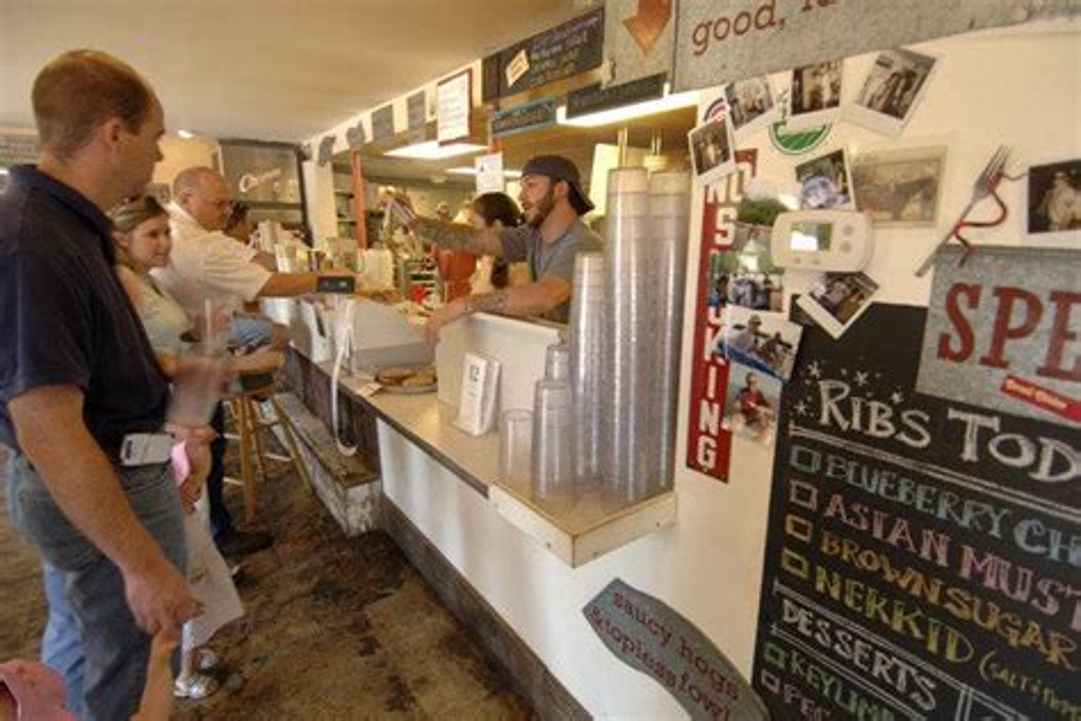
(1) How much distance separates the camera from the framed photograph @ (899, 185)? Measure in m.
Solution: Close to 1.00 meters.
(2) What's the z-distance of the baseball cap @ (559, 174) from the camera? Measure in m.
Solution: The camera is 2.18 meters from the baseball cap @ (559, 174).
